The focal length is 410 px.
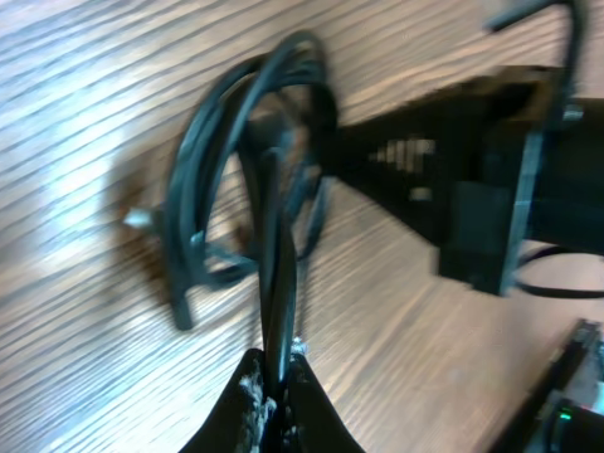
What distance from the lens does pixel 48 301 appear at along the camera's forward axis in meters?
0.178

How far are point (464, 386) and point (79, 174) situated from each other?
0.358 metres

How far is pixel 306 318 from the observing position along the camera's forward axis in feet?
0.872

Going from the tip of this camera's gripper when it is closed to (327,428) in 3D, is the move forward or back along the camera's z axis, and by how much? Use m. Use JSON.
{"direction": "back", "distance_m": 0.035}

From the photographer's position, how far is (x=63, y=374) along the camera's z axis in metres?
0.183

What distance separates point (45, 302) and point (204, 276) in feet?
0.235

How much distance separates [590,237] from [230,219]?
16.4 centimetres

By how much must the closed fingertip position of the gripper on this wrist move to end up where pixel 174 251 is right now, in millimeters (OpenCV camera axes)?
(-54, -23, 92)

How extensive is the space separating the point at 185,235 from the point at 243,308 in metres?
0.073

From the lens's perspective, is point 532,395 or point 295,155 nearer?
point 295,155

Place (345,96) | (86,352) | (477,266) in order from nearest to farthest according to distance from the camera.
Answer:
(477,266), (86,352), (345,96)

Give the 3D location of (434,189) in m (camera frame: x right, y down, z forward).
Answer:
(0.054, -0.015, 0.170)

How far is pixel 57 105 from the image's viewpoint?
0.177 metres

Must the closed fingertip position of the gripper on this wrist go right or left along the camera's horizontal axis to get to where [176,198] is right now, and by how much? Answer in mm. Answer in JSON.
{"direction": "left", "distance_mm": 50}

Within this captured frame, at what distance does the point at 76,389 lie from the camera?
18.7 centimetres

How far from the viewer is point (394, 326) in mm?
317

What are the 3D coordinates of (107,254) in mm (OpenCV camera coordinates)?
(-94, 14, 192)

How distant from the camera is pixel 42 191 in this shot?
175 millimetres

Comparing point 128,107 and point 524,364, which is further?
point 524,364

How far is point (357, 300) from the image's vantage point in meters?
0.292

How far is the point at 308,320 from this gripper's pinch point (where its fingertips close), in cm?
17.5

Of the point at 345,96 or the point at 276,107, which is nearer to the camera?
the point at 276,107

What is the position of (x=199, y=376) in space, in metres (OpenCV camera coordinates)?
(-0.057, 0.084, 0.224)

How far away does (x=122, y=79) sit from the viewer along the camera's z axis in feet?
0.630

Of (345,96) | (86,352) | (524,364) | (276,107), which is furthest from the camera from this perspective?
(524,364)

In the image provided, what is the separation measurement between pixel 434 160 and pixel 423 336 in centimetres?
21.0

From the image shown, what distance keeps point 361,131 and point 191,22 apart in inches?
4.19
